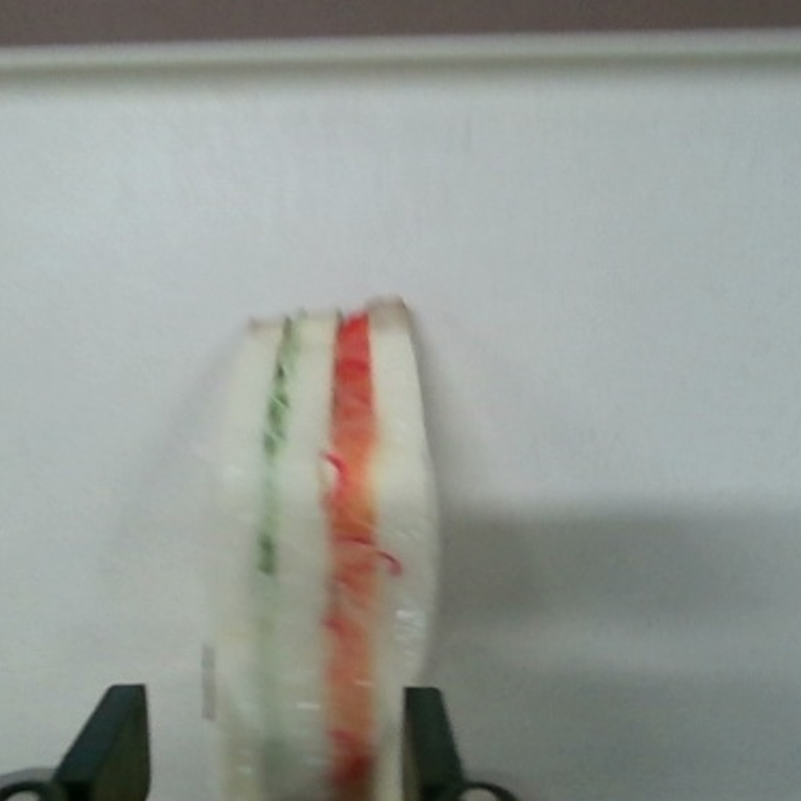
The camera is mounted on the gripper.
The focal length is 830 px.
- range to the tray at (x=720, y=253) from gripper tips (centimetres): 17.7
- L/R offset from the jaws to the sandwich (centimetres; use signs: + is right): 0.7
- forward gap from the gripper tips along the gripper's axis to the sandwich (centimetres): 2.8
